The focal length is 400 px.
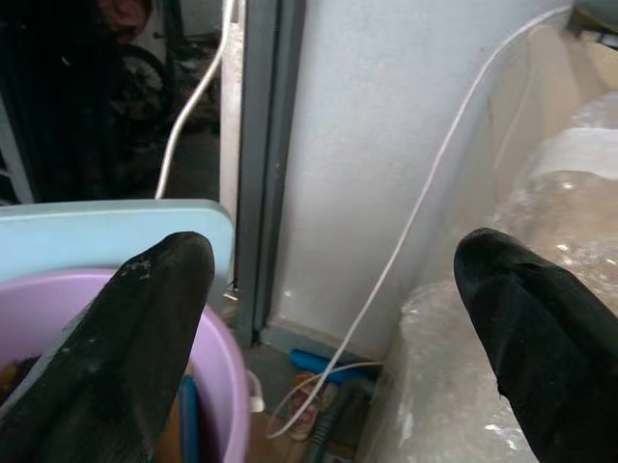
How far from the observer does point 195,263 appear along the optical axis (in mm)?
90

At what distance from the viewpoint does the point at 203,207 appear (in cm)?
41.3

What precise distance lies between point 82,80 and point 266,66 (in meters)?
0.66

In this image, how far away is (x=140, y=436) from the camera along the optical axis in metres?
0.06

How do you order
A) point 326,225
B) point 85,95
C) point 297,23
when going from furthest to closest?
1. point 85,95
2. point 326,225
3. point 297,23

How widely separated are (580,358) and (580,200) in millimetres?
125

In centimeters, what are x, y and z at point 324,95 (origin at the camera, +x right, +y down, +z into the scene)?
(1.8, -22.8, 66.2)

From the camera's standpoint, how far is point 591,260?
0.15 meters

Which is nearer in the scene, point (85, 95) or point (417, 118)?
point (417, 118)

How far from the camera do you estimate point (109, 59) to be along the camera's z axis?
100.5 centimetres

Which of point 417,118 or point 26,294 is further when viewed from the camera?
point 417,118

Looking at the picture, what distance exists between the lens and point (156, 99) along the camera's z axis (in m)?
1.06

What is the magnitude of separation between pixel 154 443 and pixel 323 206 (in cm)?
69.8

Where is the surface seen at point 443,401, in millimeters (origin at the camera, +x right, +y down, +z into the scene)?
(69, 91, 207)

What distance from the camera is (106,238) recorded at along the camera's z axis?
388mm

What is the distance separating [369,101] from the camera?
0.64 meters

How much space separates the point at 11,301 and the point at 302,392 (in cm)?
61.9

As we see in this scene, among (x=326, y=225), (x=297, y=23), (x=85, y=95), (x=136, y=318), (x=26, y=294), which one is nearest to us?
(x=136, y=318)

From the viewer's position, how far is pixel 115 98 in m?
1.04

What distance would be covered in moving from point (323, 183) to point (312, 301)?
0.27 metres

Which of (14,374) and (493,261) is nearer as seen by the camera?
(493,261)

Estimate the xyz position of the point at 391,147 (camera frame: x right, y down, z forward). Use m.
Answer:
(0.129, -0.139, 0.653)

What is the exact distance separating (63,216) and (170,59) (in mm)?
792
